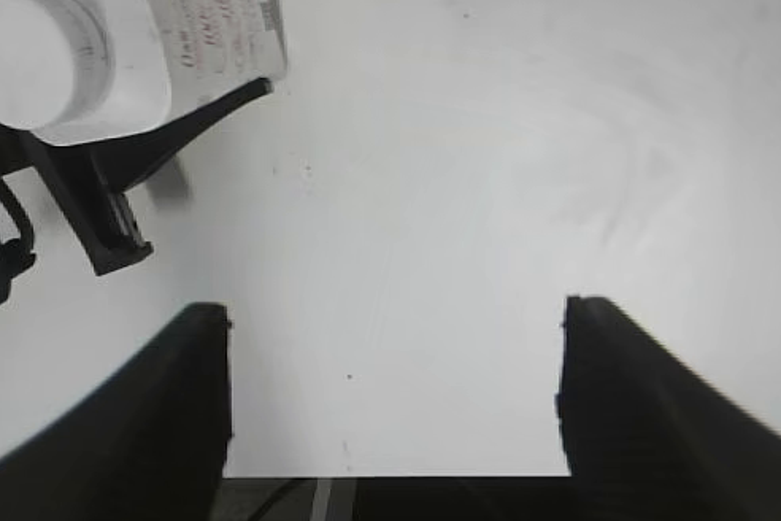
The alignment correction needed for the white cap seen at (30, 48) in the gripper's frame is 9.5 centimeters to the left and 2.2 centimeters up.
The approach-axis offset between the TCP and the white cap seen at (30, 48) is 11.0 centimeters.
